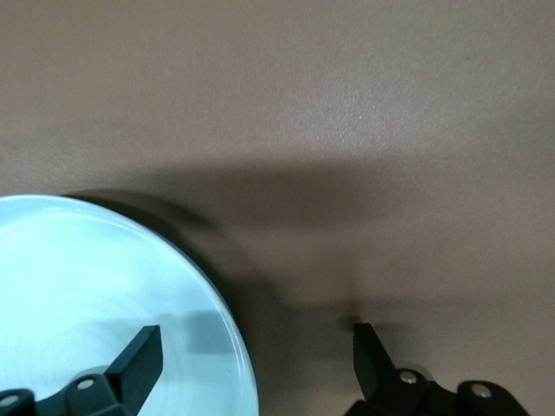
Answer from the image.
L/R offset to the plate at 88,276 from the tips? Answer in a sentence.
The lateral shift required before the jaws line up with the plate at 88,276 is 80 millimeters left.
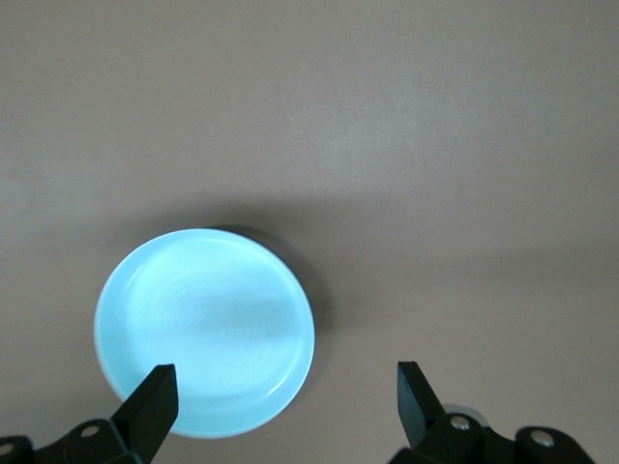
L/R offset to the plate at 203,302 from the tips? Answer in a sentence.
The lateral shift required before the jaws line up with the plate at 203,302 is 83 millimeters left.
